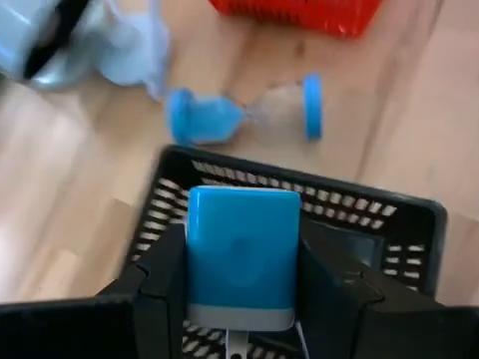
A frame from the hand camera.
Question: Range to the small blue rectangular block at pixel (241, 253)? (Unit: cm)
Answer: 8.5 cm

Question: How wide is the small blue rectangular block at pixel (241, 253), for grasping purposes? (Unit: cm)
Answer: 2.9 cm

